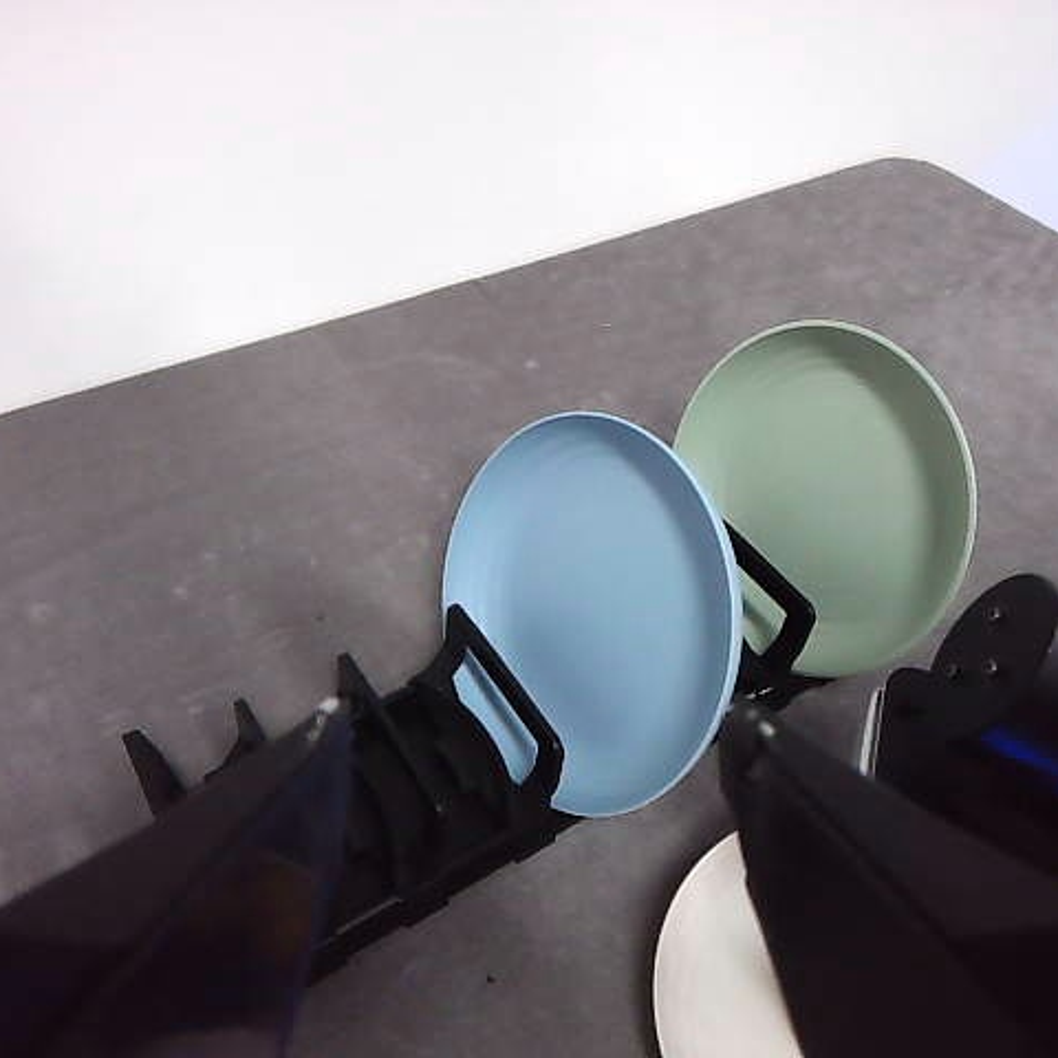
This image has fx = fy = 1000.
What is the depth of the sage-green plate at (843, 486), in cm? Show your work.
Physical span ≈ 19.8 cm
Edge pixels: (764, 333), (923, 633)
Apparent span = √((923 - 764)² + (633 - 333)²) = 340 px
Depth = focal length × physical span / apparent span = 1000 × 19.8 / 340 = 58.2 cm
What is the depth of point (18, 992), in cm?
6.3
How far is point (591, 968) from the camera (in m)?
0.48
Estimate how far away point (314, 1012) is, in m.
0.47
